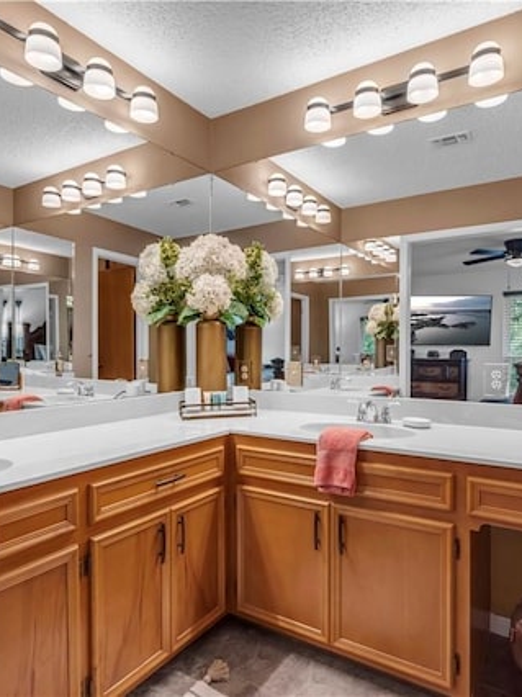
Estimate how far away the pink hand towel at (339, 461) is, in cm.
170.7
